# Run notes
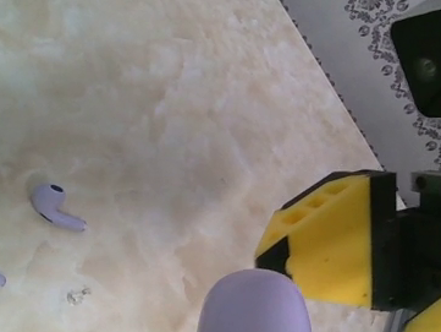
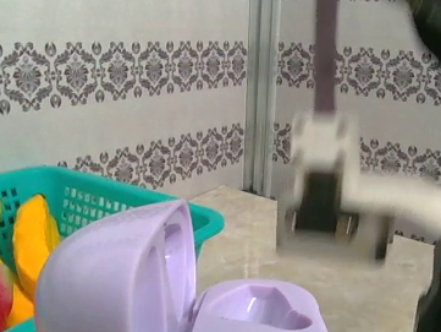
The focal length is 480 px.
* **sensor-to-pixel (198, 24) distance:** 71.0 cm
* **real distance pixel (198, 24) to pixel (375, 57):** 26.2 cm
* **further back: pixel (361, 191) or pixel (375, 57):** Pixel (375, 57)
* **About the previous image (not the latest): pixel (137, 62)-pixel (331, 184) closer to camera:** Pixel (331, 184)
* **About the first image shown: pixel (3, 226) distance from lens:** 23.2 cm
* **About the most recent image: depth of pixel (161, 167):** 70.6 cm
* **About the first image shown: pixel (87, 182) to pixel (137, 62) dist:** 11.2 cm
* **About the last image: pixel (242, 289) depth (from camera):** 8.3 cm
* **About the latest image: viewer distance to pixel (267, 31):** 79.0 cm
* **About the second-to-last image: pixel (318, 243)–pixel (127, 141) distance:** 16.5 cm
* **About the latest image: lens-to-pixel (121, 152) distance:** 64.5 cm
